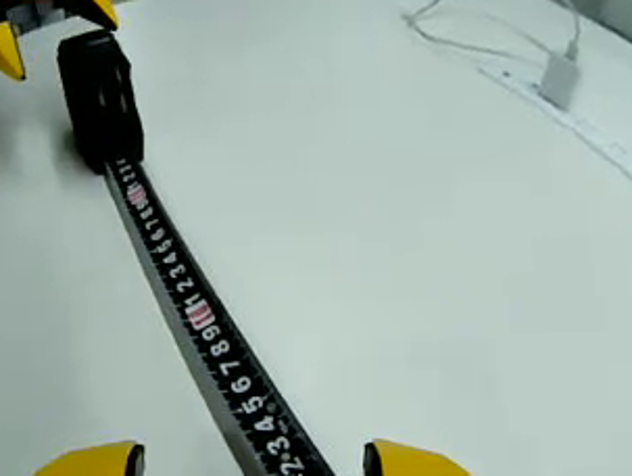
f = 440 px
Q: Which would the camera see as farther away: point [443, 324] or point [161, 163]?
A: point [161, 163]
Q: How far do you reckon point [618, 193] is from point [307, 266]? I need it in inches. Digits only.
A: 11.1
Q: From this vantage point, how far off is point [247, 201]? I need it in inches. Digits only.
A: 10.2
Q: From the camera, how far is point [307, 266]? I need it in inches. Digits only.
A: 9.1
Q: Roughly how far is point [161, 163] from point [228, 153] in the actual scene? I need it in inches. Digits only.
A: 1.8
Q: whether point [618, 193] is farther from the viewer than point [55, 408]
(yes/no)
A: Yes.
Q: Depth of point [228, 153] from the viewer? I need it in inches. Digits only.
A: 11.4
Q: Calculate the distance from point [247, 201] to point [443, 324]. I need it in inches. Digits only.
A: 5.2
